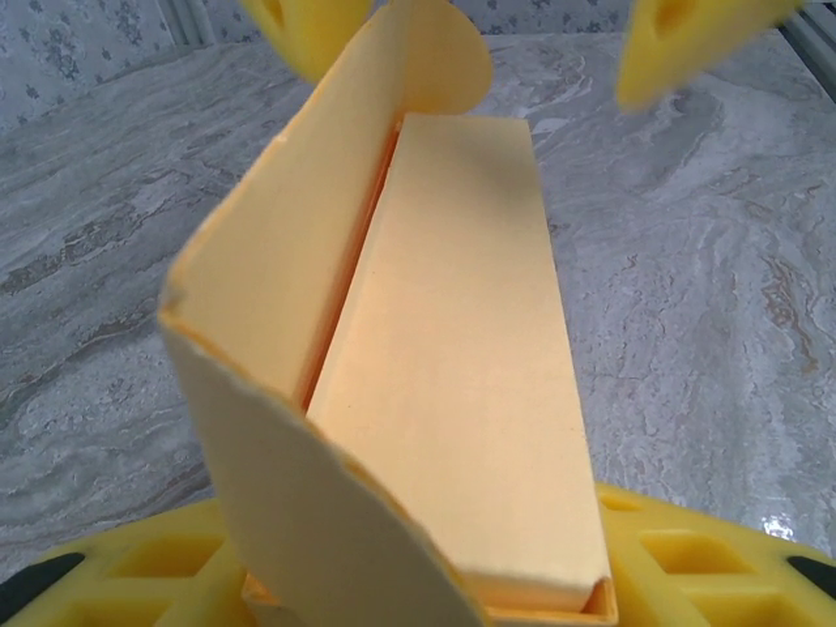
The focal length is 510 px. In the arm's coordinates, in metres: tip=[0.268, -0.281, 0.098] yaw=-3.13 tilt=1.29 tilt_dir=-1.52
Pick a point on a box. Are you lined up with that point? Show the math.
Box: at (451, 338)
Where the gripper would land if lowered straight down: (431, 507)
Gap right in the picture ≈ 0.007 m
Gap up in the picture ≈ 0.010 m
Picture right, in the arm's axes = (cos(yaw), sin(yaw)) = (cos(-3.13), sin(-3.13)) = (-1.000, -0.012)
Picture up, in the arm's axes = (-sin(yaw), cos(yaw)) = (0.012, -1.000)
Move = gap right × picture right + gap up × picture up = 0.007 × (-1.000, -0.012) + 0.010 × (0.012, -1.000) = (-0.007, -0.010) m
Goal = tip + move = (0.268, -0.281) + (-0.007, -0.010) = (0.261, -0.291) m
Length of the move = √((-0.007)² + (-0.010)²) = 0.012 m
Lined up (within 0.02 m)? 0.012 < 0.02, so yes
